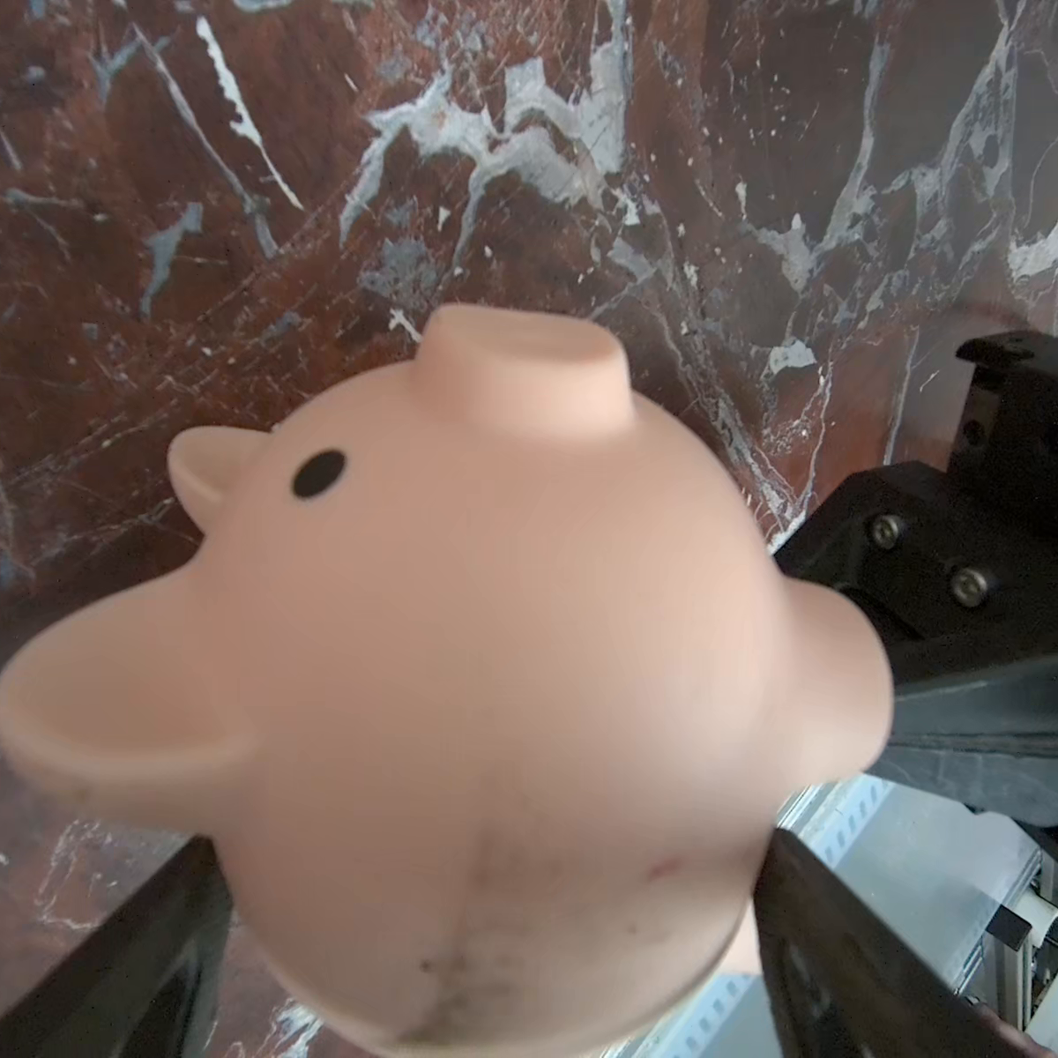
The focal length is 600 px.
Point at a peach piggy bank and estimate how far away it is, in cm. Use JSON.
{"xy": [486, 689], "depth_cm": 6.3}
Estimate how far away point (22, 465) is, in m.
0.111
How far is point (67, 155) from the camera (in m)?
0.103
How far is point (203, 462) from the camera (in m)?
0.109
